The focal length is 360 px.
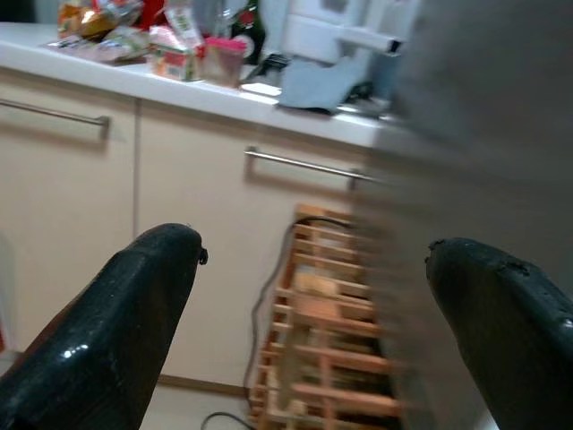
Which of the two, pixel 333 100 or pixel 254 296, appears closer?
pixel 333 100

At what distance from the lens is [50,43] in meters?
0.58

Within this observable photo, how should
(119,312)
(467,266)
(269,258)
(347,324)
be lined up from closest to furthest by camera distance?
(119,312) → (467,266) → (347,324) → (269,258)

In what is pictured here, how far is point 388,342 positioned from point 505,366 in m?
0.32

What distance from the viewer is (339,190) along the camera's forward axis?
2.004 feet

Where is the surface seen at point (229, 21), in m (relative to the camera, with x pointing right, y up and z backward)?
(-0.140, 0.470, -0.898)

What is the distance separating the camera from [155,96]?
21.61 inches

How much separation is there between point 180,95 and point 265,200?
21.6 centimetres

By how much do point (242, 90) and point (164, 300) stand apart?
0.55 metres

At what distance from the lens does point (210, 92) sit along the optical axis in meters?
0.54

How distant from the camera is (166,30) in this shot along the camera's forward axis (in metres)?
0.53

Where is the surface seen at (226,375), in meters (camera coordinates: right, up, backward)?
(-0.140, -0.387, -0.844)

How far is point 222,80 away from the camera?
1.892 ft

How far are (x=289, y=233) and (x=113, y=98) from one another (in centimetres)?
36.3

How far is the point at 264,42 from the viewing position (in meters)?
0.93

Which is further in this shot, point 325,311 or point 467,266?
point 325,311

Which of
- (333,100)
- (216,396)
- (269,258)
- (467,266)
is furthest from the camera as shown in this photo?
(216,396)

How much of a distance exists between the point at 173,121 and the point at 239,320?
42.5cm

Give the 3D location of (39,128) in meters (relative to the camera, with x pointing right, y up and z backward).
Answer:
(-0.406, 0.135, -0.595)

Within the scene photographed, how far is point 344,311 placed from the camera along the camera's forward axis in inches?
15.97

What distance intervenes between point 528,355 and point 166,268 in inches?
2.89

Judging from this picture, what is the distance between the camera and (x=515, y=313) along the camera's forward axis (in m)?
0.07
